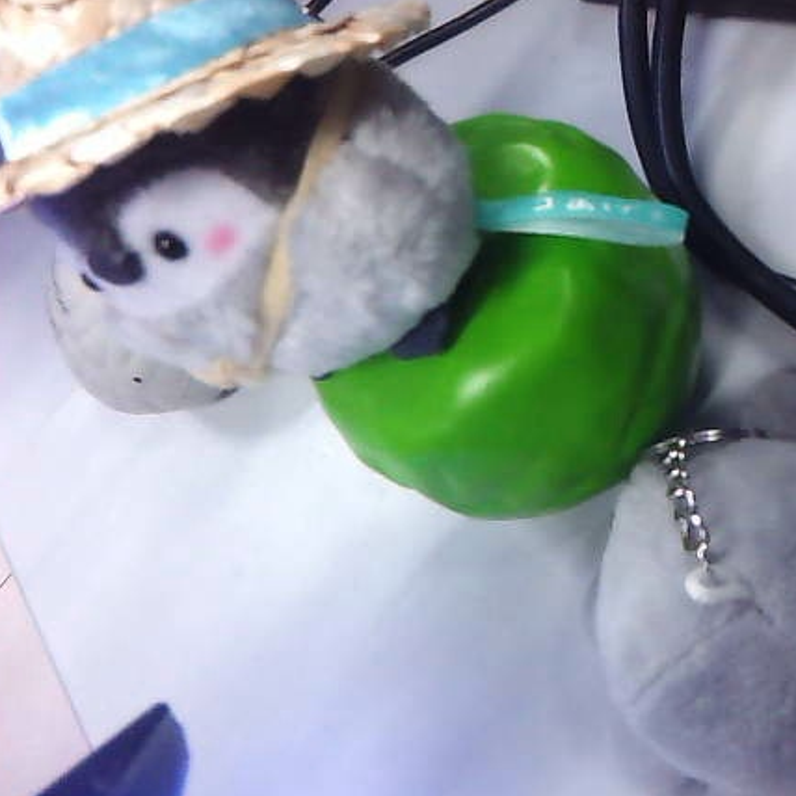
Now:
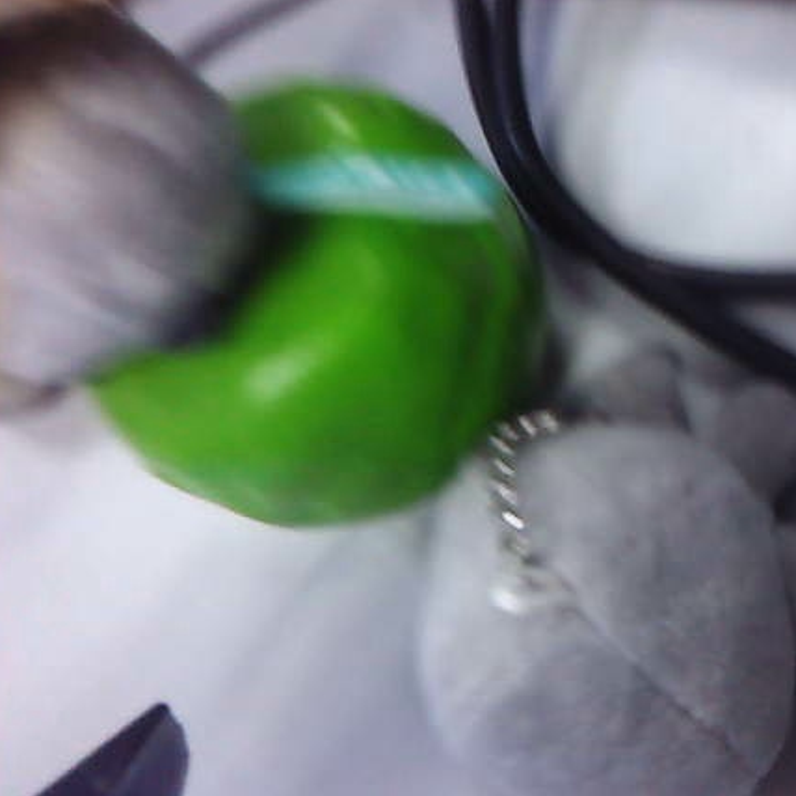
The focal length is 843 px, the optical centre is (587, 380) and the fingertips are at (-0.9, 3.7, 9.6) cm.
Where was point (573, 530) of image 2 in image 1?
[748, 533]
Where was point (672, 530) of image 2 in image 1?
out of view
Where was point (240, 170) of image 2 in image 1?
[475, 199]
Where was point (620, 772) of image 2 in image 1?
[789, 751]
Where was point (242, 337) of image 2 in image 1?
[458, 344]
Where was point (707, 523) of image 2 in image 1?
out of view
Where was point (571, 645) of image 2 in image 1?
[747, 635]
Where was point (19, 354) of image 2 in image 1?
[288, 350]
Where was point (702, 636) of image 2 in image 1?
out of view
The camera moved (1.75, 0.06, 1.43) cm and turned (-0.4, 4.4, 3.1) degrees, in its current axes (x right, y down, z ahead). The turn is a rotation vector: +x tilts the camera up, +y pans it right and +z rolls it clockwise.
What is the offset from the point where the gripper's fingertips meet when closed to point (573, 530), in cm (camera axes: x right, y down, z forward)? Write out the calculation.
Same point in image 1: (748, 533)
Lens distortion: small
With the camera's turn undone = (748, 533) rotated by (0.4, -4.4, -3.1) degrees = (689, 518)
Shift in x = 689 - 573 = 116 px
Pixels from centre = 689 - 587 = 102 px
Depth = (focal length * move right - pixels from centre * move ahead) / shift = (843 * 1.75 - 102 * 1.43) / 116 = (1475.25 - 145.86) / 116 = 1329.39 / 116 = 11.5 cm
Right of the camera = (x - centre x) * depth / focal length = (573 - 587) * 11.5 / 843 = -0.2 cm
Down from the camera = (y - centre y) * depth / focal length = (530 - 380) * 11.5 / 843 = 2.0 cm
From the fingertips = (right, down, depth) - fingertips = (-0.2, 2.0, 11.5) - (-0.9, 3.7, 9.6) = (0.7, -1.7, 1.9) cm
Between the fingers? no
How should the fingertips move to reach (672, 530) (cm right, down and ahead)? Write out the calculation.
Same point in image 1: out of view, so can't triangulate
Depth ~ 11.7 cm
Right of the camera = (x - centre x) * depth / focal length = (672 - 587) * 11.7 / 843 = 1.2 cm
Down from the camera = (y - centre y) * depth / focal length = (530 - 380) * 11.7 / 843 = 2.1 cm
From the fingertips = (right, down, depth) - fingertips = (1.2, 2.1, 11.7) - (-0.9, 3.7, 9.6) = (2.1, -1.6, 2.1) cm
Between the fingers? no
